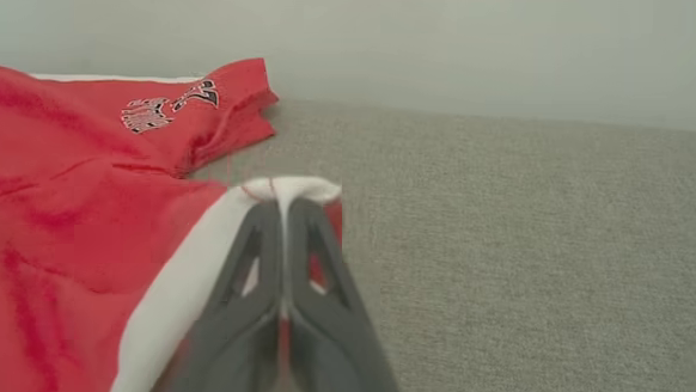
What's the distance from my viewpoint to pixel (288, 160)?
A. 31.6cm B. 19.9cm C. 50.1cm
A. 31.6cm
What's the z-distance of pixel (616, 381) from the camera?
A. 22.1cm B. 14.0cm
A. 22.1cm
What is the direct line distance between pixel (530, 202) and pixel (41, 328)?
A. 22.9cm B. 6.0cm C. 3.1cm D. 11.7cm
A. 22.9cm
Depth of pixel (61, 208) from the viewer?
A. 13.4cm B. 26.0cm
B. 26.0cm
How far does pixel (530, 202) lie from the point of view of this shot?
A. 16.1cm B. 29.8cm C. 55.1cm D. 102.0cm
B. 29.8cm
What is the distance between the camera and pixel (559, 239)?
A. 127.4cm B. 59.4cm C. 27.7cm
C. 27.7cm
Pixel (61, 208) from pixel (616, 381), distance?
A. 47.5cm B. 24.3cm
B. 24.3cm
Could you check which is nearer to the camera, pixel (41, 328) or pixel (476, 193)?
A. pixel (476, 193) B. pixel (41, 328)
B. pixel (41, 328)
